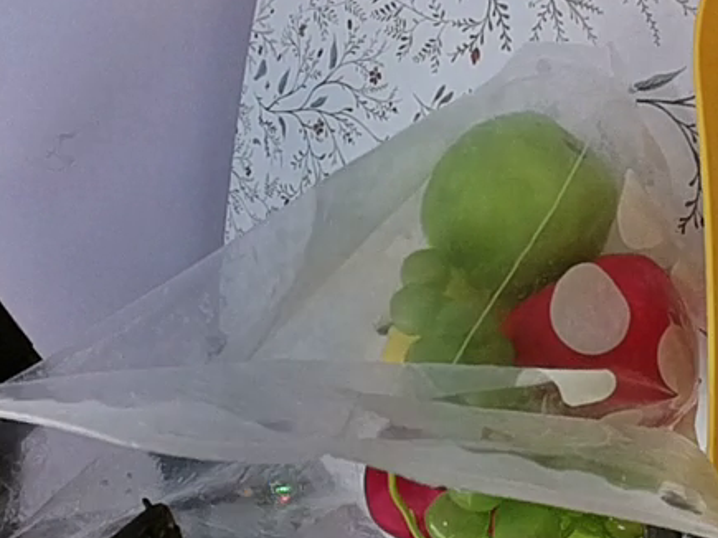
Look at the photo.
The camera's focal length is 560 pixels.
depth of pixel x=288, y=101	21 in
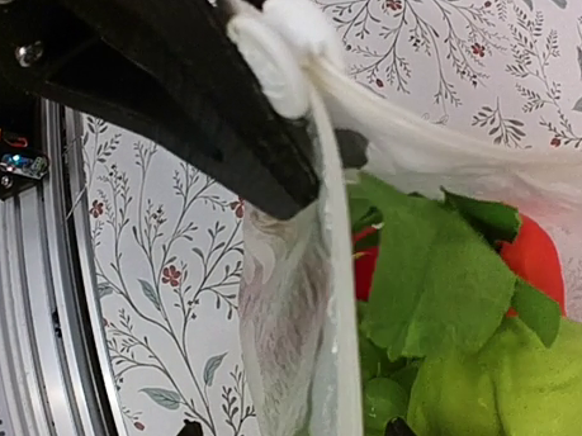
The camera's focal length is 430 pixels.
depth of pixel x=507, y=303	3 in
